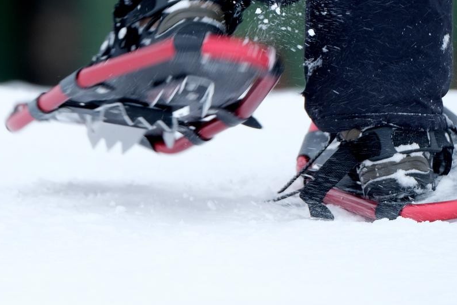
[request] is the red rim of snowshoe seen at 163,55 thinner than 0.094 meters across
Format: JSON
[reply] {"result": false}
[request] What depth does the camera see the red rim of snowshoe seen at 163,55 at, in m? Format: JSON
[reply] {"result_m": 1.582}
